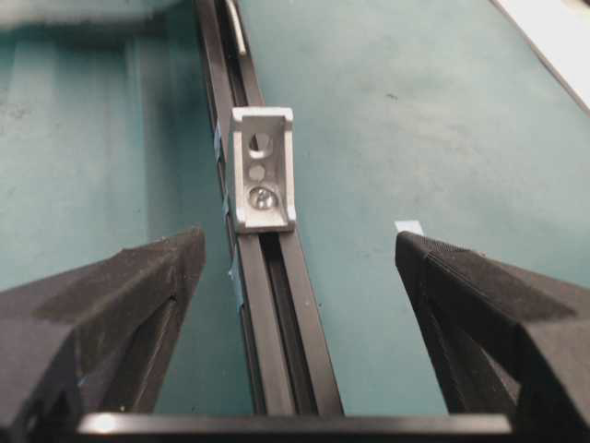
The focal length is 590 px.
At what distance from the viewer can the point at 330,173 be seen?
260mm

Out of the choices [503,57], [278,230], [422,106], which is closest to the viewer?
[278,230]

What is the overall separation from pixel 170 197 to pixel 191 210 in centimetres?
1.1

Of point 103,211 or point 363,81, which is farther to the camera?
point 363,81

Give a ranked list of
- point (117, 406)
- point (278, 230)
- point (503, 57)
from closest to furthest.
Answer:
point (117, 406), point (278, 230), point (503, 57)

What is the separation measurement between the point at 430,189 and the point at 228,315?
0.113m

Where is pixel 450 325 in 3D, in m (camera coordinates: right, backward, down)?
(0.038, -0.135, 0.025)

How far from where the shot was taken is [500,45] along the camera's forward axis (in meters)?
0.362

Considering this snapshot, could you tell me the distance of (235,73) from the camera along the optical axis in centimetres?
24.6

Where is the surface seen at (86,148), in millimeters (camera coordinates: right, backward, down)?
(-85, -250, -30)

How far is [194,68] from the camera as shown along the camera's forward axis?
30.1cm

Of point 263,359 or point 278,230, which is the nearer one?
point 263,359

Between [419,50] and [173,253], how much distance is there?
0.252m

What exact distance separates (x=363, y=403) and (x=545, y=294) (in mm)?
97

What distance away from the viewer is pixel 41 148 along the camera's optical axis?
24.7 centimetres

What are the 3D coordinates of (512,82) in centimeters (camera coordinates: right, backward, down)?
(12.9, -33.3, -7.7)

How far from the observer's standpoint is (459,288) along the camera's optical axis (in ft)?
0.375

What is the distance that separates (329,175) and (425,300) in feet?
0.410

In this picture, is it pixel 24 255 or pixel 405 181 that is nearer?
pixel 24 255

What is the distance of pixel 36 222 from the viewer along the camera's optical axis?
0.718 feet

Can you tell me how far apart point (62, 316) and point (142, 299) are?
2.4 cm

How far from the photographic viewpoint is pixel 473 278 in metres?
0.114

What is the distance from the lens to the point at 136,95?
28.0 cm
